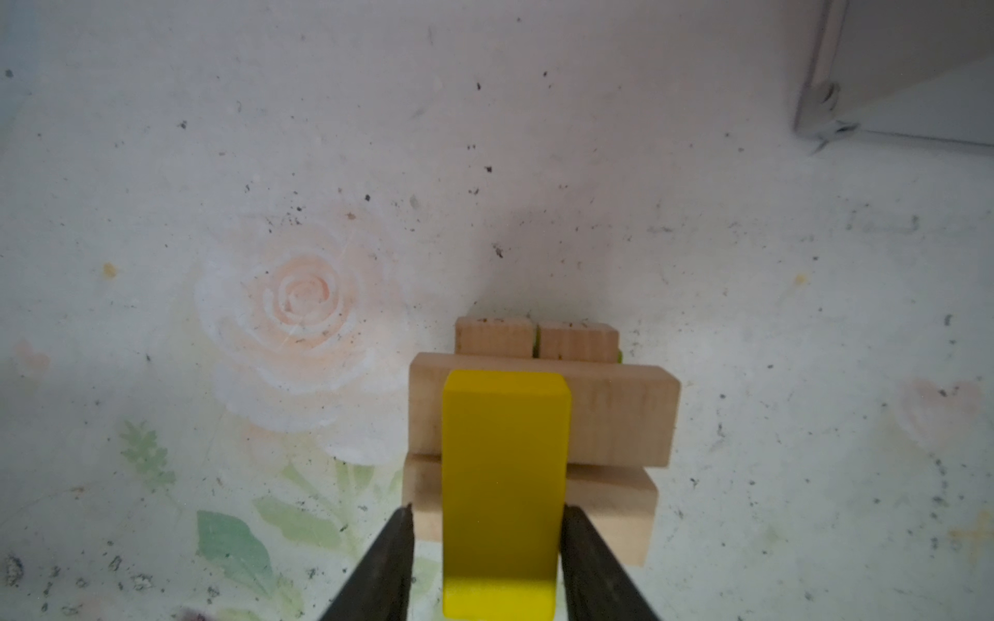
Tell me if the tool tip is pointed at the yellow block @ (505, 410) with no more than 2 cm of miss. Write 1 for yes and 0 for no.
Answer:
0
